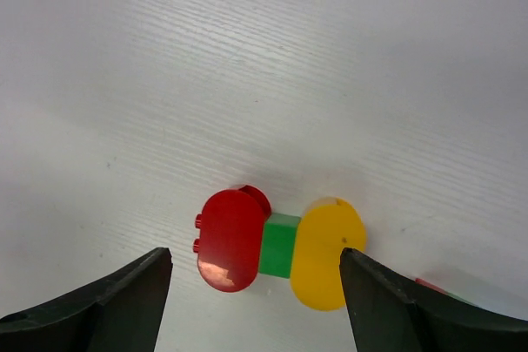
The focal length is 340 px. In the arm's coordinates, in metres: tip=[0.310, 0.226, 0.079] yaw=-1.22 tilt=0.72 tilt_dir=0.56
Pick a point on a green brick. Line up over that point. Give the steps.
Green brick: pixel (280, 226)
Spot straight below the gripper: (270, 230)
Offset right in the picture ≈ 0.006 m
Offset up in the picture ≈ 0.002 m
Picture right, in the arm's axes = (cos(yaw), sin(yaw)) = (cos(-1.22), sin(-1.22)) = (0.344, -0.939)
Picture up, in the arm's axes = (-sin(yaw), cos(yaw)) = (0.939, 0.344)
Move = offset right × picture right + offset up × picture up = 0.006 × (0.344, -0.939) + 0.002 × (0.939, 0.344) = (0.004, -0.005) m
Goal = tip + move = (0.310, 0.226) + (0.004, -0.005) = (0.314, 0.221) m
Distance to move = √(0.004² + (-0.005)²) = 0.006 m
Already lined up (within 0.02 m)? 0.006 < 0.02, so yes
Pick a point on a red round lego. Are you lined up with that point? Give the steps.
Red round lego: pixel (234, 215)
Spot straight below the gripper: (270, 230)
Offset right in the picture ≈ -0.022 m
Offset up in the picture ≈ 0.008 m
Picture right, in the arm's axes = (cos(yaw), sin(yaw)) = (cos(-1.22), sin(-1.22)) = (0.344, -0.939)
Picture up, in the arm's axes = (-sin(yaw), cos(yaw)) = (0.939, 0.344)
Move = offset right × picture right + offset up × picture up = -0.022 × (0.344, -0.939) + 0.008 × (0.939, 0.344) = (0.000, 0.023) m
Goal = tip + move = (0.310, 0.226) + (0.000, 0.023) = (0.310, 0.249) m
Distance to move = √(0.000² + 0.023²) = 0.023 m
Lined up (within 0.02 m)? 0.023 ≥ 0.02, so no
